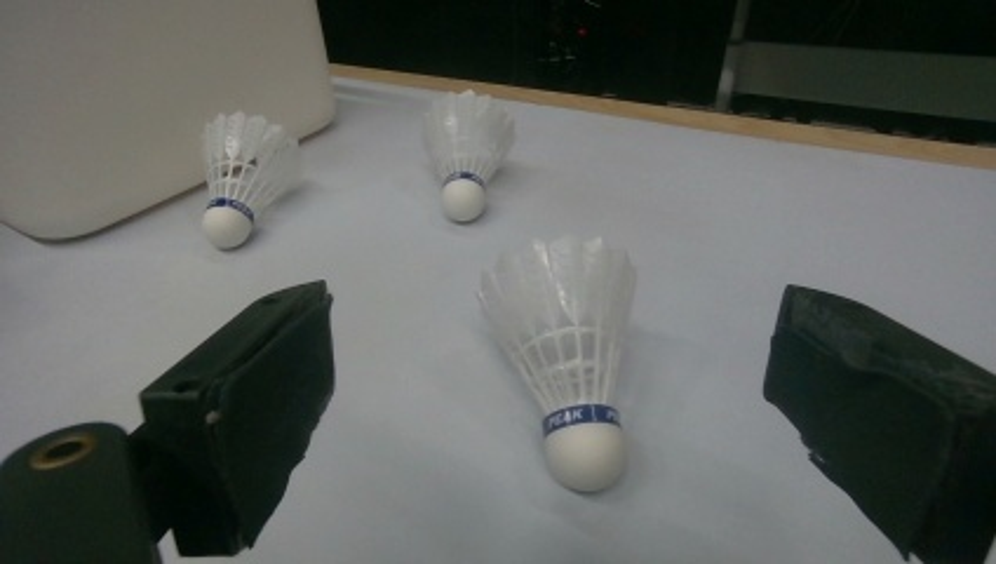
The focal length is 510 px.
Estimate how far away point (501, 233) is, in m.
0.300
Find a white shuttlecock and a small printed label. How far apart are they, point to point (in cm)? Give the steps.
White shuttlecock: at (555, 297), depth ≈ 18.1 cm
Small printed label: at (593, 412), depth ≈ 16.4 cm
Gap across the image ≈ 3.8 cm
Depth gap = 18.1 - 16.4 = 1.7 cm
Distance = √(gap across the image² + depth gap²) = √(3.8² + 1.7²) = 4.2 cm
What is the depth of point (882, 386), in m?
0.065
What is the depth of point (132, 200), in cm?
32.2
